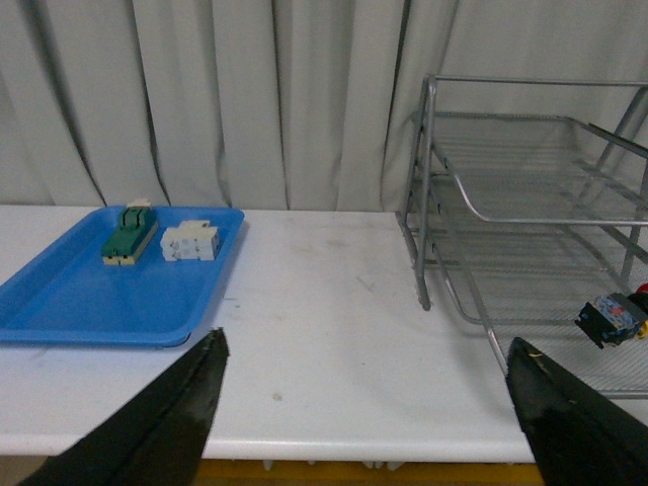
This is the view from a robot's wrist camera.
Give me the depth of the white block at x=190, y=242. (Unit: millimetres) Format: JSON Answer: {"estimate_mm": 578}
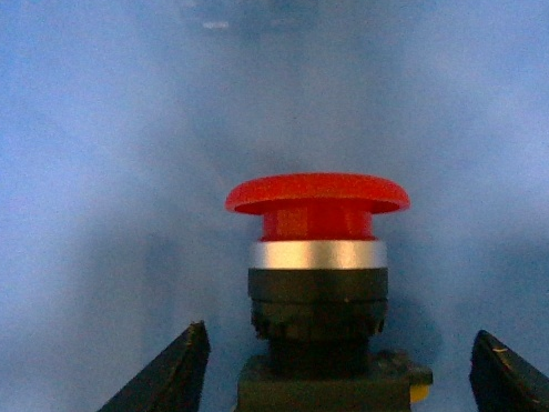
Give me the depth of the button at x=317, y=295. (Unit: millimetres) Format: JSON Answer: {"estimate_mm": 88}
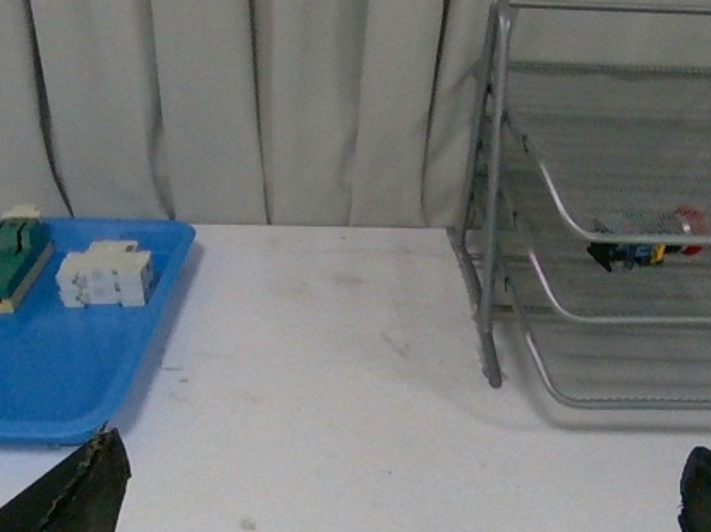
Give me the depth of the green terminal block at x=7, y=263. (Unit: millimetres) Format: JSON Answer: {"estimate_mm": 606}
